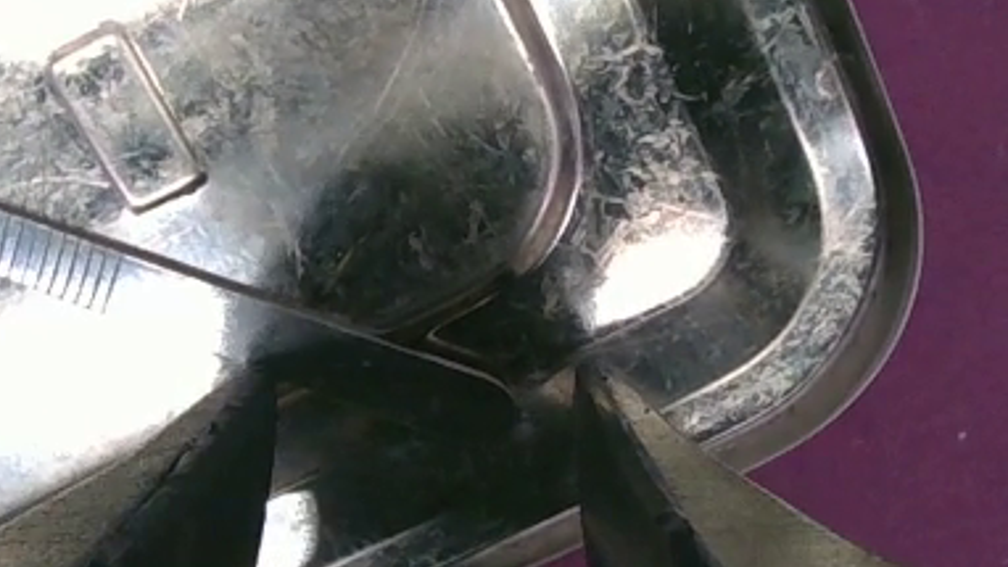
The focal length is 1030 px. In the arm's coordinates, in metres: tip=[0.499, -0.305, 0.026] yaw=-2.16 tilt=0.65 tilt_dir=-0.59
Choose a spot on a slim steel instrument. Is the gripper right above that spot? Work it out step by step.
Slim steel instrument: pixel (19, 246)
Where the gripper would land: (425, 375)
Gap right in the picture ≈ -0.059 m
Gap up in the picture ≈ 0.018 m
Picture right, in the arm's axes = (cos(yaw), sin(yaw)) = (cos(-2.16), sin(-2.16)) = (-0.556, -0.831)
Picture up, in the arm's axes = (-sin(yaw), cos(yaw)) = (0.831, -0.556)
Move = gap right × picture right + gap up × picture up = -0.059 × (-0.556, -0.831) + 0.018 × (0.831, -0.556) = (0.048, 0.039) m
New position = tip + move = (0.499, -0.305) + (0.048, 0.039) = (0.547, -0.266) m
Distance to move = √(0.048² + 0.039²) = 0.062 m
Lined up (within 0.02 m)? 0.062 ≥ 0.02, so no
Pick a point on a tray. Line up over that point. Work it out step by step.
Tray: pixel (785, 154)
Where the gripper would land: (425, 375)
Gap right in the picture ≈ 0.050 m
Gap up in the picture ≈ 0.033 m
Picture right, in the arm's axes = (cos(yaw), sin(yaw)) = (cos(-2.16), sin(-2.16)) = (-0.556, -0.831)
Picture up, in the arm's axes = (-sin(yaw), cos(yaw)) = (0.831, -0.556)
Move = gap right × picture right + gap up × picture up = 0.050 × (-0.556, -0.831) + 0.033 × (0.831, -0.556) = (0.000, -0.060) m
New position = tip + move = (0.499, -0.305) + (0.000, -0.060) = (0.499, -0.365) m
Distance to move = √(0.000² + (-0.060)²) = 0.060 m
Lined up before moving (within 0.02 m)? 0.060 ≥ 0.02, so no
